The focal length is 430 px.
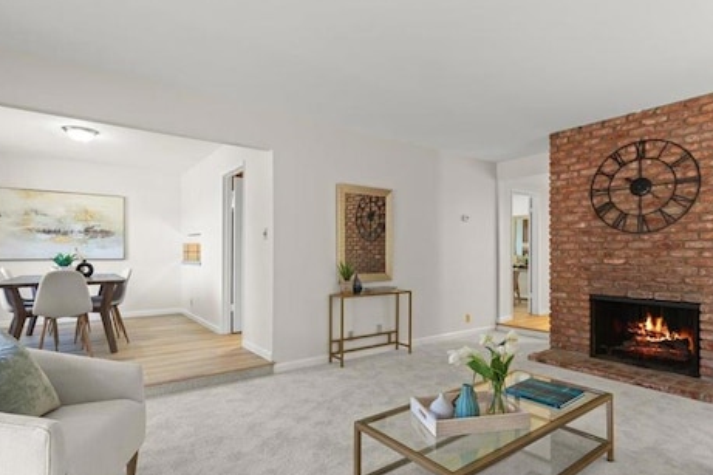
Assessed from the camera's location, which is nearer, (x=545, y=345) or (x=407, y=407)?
(x=407, y=407)

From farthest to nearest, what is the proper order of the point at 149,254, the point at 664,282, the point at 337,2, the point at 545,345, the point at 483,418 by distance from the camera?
the point at 149,254
the point at 545,345
the point at 664,282
the point at 337,2
the point at 483,418

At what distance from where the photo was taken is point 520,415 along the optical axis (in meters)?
1.91

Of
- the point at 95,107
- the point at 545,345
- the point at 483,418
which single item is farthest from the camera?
the point at 545,345

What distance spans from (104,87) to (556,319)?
4.67m

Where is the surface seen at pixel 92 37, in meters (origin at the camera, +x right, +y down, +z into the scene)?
(-1.63, -1.23, 2.69)

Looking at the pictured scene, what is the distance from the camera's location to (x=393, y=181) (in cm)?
497

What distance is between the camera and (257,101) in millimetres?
3808

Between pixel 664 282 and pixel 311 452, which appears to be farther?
pixel 664 282

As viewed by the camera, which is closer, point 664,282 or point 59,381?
point 59,381

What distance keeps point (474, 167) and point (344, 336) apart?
3.01 metres

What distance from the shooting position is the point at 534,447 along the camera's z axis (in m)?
2.38

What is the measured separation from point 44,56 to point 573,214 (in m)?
4.74

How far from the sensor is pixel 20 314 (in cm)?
416

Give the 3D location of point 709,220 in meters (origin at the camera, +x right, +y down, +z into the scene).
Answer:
(2.92, -0.14, 3.52)

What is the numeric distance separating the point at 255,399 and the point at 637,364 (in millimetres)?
3466

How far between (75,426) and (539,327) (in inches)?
222

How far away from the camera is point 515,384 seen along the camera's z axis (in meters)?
2.40

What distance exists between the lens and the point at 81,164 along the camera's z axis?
21.1 feet

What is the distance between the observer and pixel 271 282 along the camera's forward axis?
4.07 metres

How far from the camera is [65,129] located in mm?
4647

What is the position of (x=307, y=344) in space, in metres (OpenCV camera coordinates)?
(-0.49, 1.06, 4.23)

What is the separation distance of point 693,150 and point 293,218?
356 centimetres
